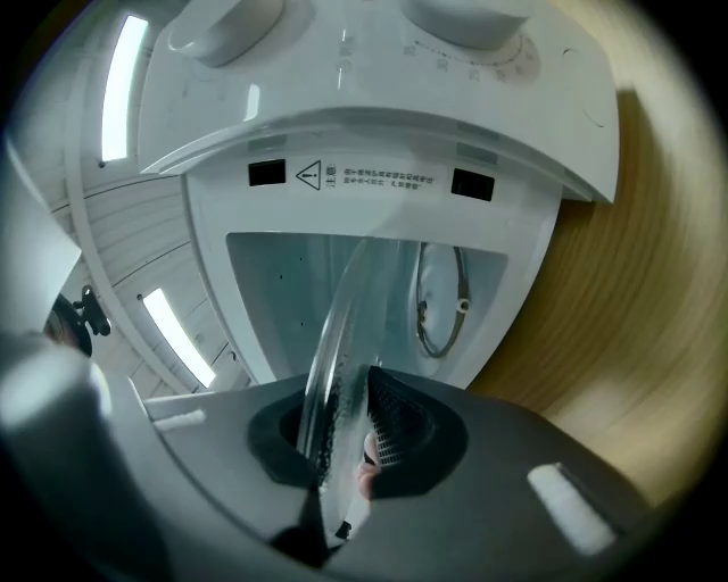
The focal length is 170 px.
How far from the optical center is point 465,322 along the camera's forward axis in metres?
0.122

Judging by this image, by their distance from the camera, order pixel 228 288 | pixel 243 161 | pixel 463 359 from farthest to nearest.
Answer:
pixel 463 359
pixel 228 288
pixel 243 161

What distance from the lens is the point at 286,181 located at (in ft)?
0.221

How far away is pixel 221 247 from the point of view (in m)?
0.085

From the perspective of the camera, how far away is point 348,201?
72 mm

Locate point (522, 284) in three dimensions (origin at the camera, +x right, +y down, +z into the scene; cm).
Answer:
(9.7, -0.3, 8.4)

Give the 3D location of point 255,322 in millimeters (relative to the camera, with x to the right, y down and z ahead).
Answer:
(-88, 27, 122)

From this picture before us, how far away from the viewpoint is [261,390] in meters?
0.067

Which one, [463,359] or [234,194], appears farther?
[463,359]

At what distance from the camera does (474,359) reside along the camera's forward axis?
119mm

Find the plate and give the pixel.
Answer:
(342,308)

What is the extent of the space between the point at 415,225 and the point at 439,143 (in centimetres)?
3.7

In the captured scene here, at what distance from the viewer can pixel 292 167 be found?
0.064 meters

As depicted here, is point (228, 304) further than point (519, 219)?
Yes

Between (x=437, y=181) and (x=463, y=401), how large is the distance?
0.098 meters

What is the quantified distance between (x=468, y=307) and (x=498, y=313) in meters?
0.027

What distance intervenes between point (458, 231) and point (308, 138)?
0.262 feet

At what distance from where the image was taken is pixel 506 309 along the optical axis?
0.308 feet
